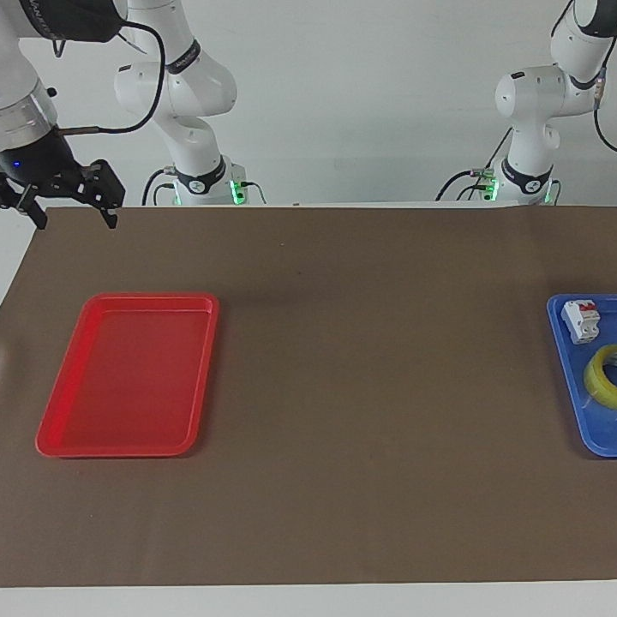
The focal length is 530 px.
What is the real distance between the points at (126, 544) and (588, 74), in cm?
118.1
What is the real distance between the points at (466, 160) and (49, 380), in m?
1.52
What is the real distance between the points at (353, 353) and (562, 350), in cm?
39.7
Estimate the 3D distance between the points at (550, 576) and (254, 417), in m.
0.54
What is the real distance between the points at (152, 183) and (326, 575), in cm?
111.4
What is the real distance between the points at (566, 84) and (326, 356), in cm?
76.0
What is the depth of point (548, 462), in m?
0.90
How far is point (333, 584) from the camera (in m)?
0.78
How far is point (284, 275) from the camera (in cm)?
112.3
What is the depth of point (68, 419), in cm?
91.7
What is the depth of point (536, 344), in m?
1.03
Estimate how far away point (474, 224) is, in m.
1.22
